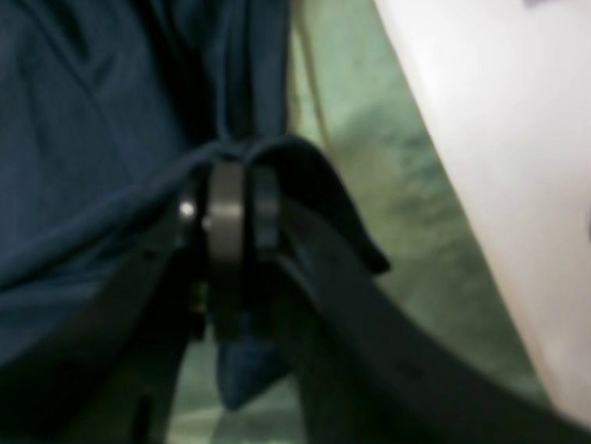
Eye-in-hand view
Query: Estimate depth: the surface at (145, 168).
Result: 18.1 centimeters
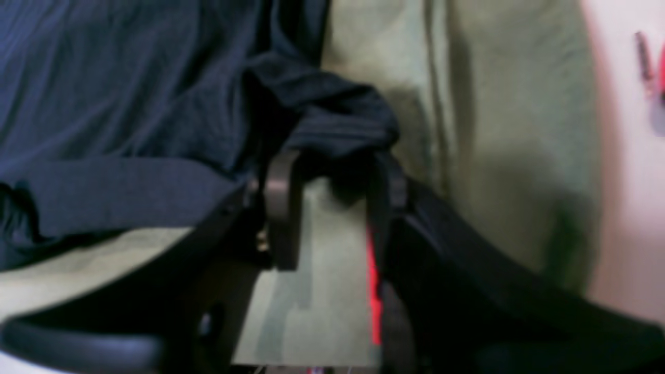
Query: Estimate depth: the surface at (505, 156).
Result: 11.9 centimeters
